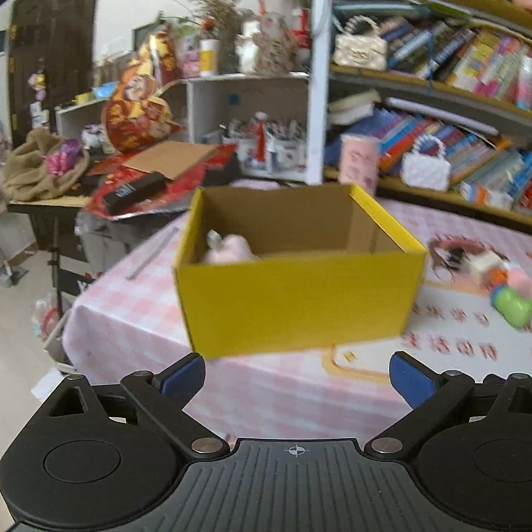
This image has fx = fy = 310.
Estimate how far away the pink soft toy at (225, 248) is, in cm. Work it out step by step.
Actual size ≈ 4.9 cm
Endpoints: (208, 246), (252, 253)
Size in the image = √((252 - 208)² + (253 - 246)²) = 45 px
Distance from the camera = focal length · actual size / size in the image = 310 · 4.9 / 45 = 33.8 cm
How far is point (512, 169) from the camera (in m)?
0.678
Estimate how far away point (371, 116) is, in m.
0.733
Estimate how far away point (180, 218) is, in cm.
60.1
